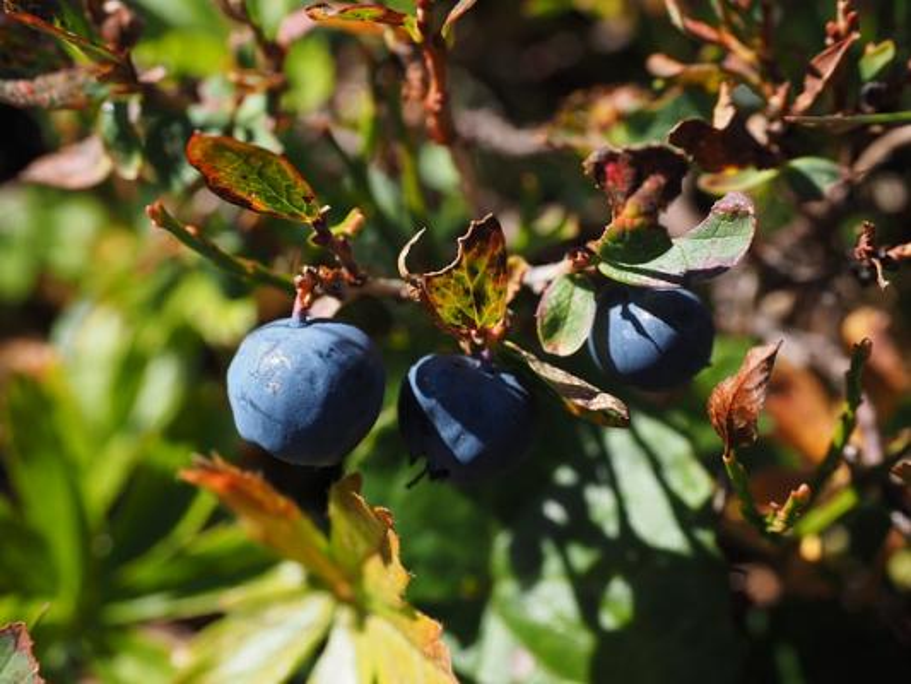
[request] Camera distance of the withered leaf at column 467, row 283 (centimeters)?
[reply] Around 8.7 centimeters.
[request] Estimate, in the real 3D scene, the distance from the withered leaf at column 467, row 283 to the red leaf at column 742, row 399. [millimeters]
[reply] Around 18 millimeters, point to point.
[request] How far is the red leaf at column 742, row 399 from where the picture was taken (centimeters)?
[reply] 8.9 centimeters or so.
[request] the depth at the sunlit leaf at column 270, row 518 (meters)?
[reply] About 0.098 meters from the camera.
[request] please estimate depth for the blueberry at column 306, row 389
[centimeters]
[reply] I'd estimate 8.4 centimeters.
